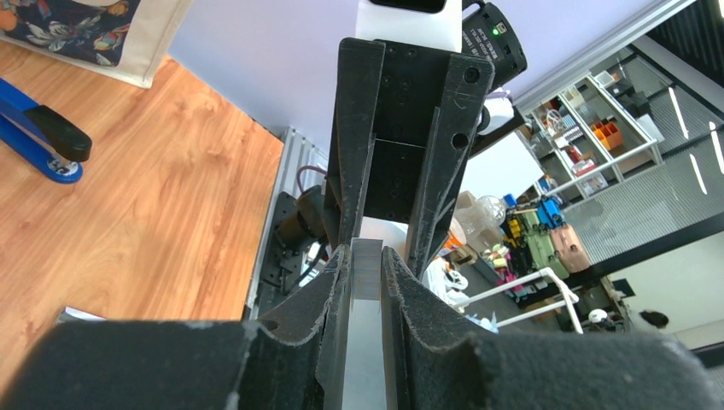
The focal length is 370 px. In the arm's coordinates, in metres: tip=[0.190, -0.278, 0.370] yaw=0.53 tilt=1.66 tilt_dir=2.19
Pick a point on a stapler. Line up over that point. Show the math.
Stapler: pixel (37, 137)
Going straight down, the gripper lands: below the picture
Error right in the picture ≈ -0.177 m
Error up in the picture ≈ 0.234 m
Picture right, in the arm's axes = (cos(yaw), sin(yaw)) = (cos(0.53), sin(0.53)) = (0.863, 0.506)
Picture up, in the arm's axes = (-sin(yaw), cos(yaw)) = (-0.506, 0.863)
Move = error right × picture right + error up × picture up = -0.177 × (0.863, 0.506) + 0.234 × (-0.506, 0.863) = (-0.271, 0.112) m
Goal = tip + move = (0.190, -0.278) + (-0.271, 0.112) = (-0.081, -0.166) m
Distance to move = √((-0.271)² + 0.112²) = 0.293 m
Lined up already (within 0.02 m)? 0.293 ≥ 0.02, so no
